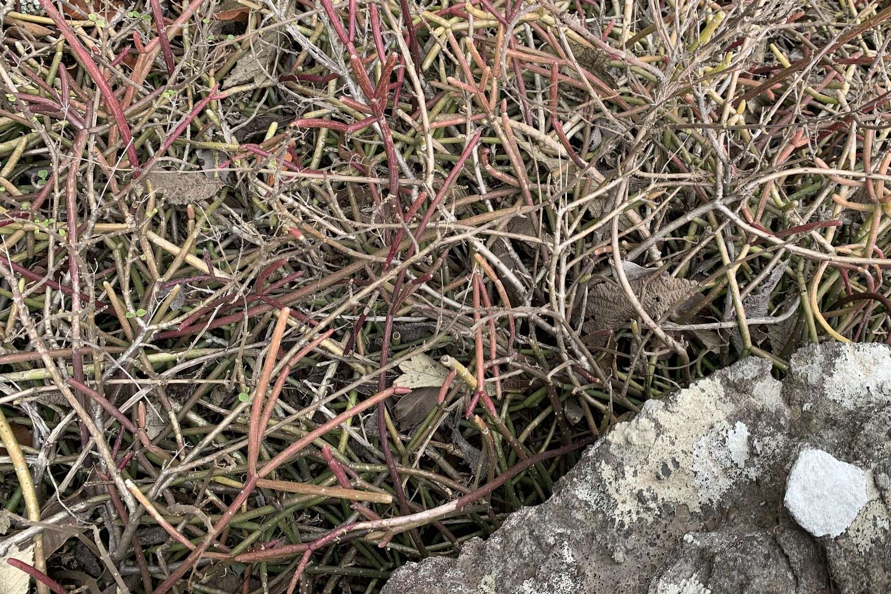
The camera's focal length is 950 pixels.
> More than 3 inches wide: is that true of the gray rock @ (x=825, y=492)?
No
